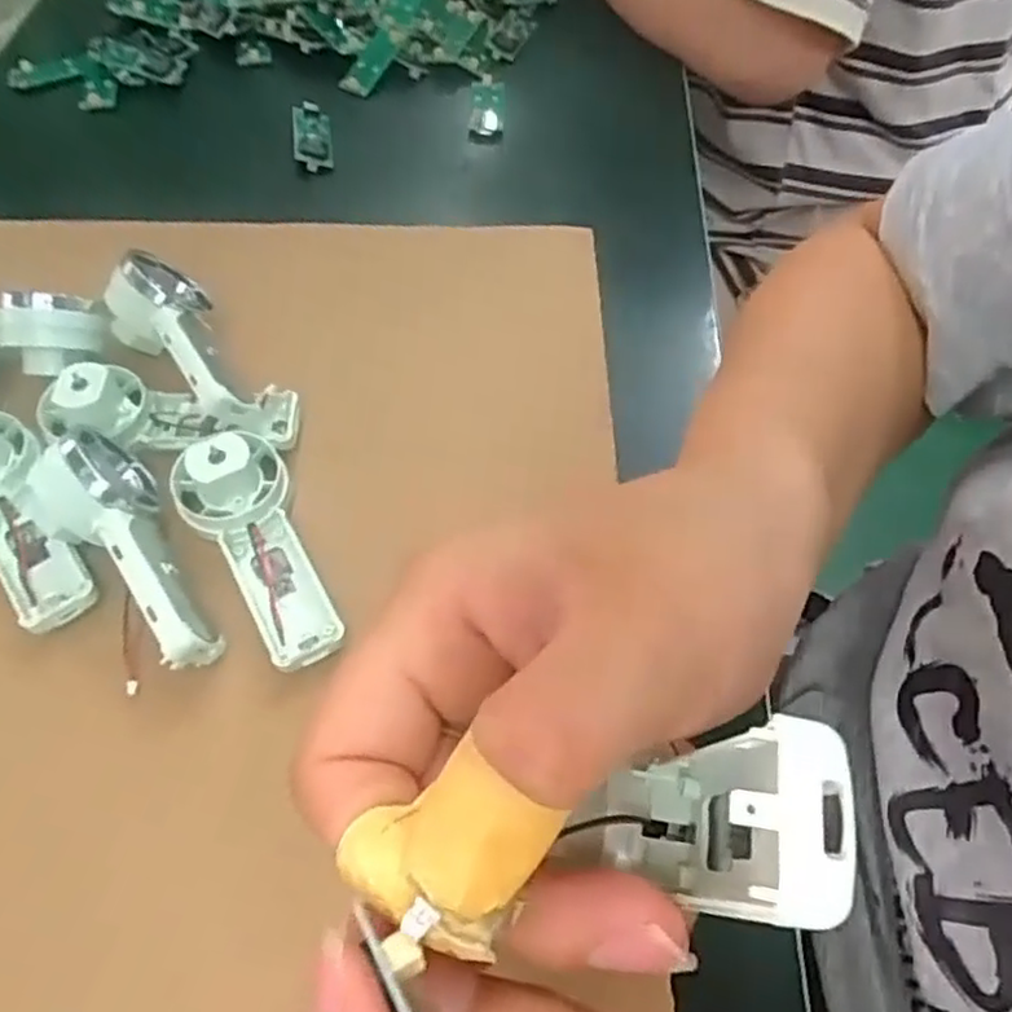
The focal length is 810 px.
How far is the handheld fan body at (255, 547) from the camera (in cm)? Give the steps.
Endpoints: (212, 434), (297, 670)
Real span ~ 8.6 cm
Span in the image = sqrt((297 - 212)**2 + (670 - 434)**2) = 251 px
Depth = focal length * real span / span in the image = 810 * 8.6 / 251 = 27.8 cm
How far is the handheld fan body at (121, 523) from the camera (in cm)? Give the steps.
Endpoints: (40, 455), (224, 650)
Real span ~ 8.9 cm
Span in the image = sqrt((224 - 40)**2 + (650 - 455)**2) = 268 px
Depth = focal length * real span / span in the image = 810 * 8.9 / 268 = 26.9 cm
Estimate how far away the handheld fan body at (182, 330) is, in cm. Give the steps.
Endpoints: (114, 270), (295, 444)
Real span ~ 10.0 cm
Span in the image = sqrt((295 - 114)**2 + (444 - 270)**2) = 251 px
Depth = focal length * real span / span in the image = 810 * 10.0 / 251 = 32.3 cm
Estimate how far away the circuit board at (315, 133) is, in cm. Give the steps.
Endpoints: (308, 101), (314, 173)
Real span ~ 3.9 cm
Span in the image = sqrt((314 - 308)**2 + (173 - 101)**2) = 72 px
Depth = focal length * real span / span in the image = 810 * 3.9 / 72 = 43.9 cm
